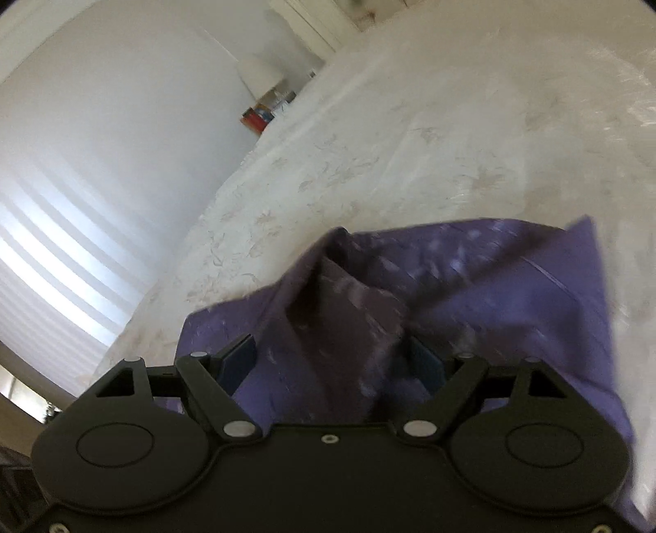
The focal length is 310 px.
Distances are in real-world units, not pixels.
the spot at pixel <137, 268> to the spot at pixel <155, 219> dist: 251 mm
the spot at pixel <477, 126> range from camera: 211 mm
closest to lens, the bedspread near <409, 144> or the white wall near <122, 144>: the bedspread
